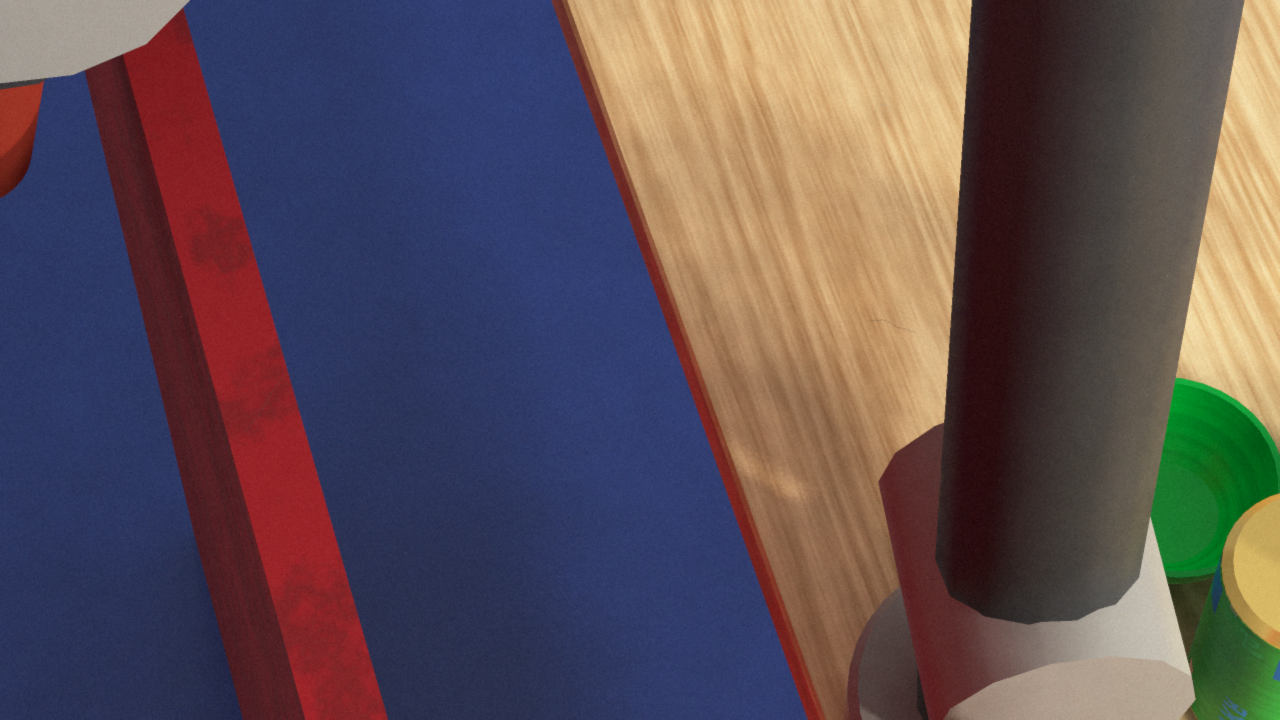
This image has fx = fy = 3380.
> If I'm looking through this camera, how far away is the spot at (615,337)?
About 2.35 metres from the camera.
> Tell me the distance from the viewpoint to the spot at (890,389).
About 1.49 metres.
> How far into the scene is the spot at (1273,622), counting from the camera?
1.31 metres from the camera.
> Say how far the spot at (615,337) is from the spot at (955,181).
Roughly 0.82 metres.
> How much larger is the depth of the spot at (851,712) than that of the spot at (991,456)?
0.23 metres farther.
> Pick the farther one: the spot at (322,69) or the spot at (955,181).
It would be the spot at (322,69).
> Give me the direct distance from the spot at (991,456) to the spot at (322,69).
About 1.39 metres, straight-line.
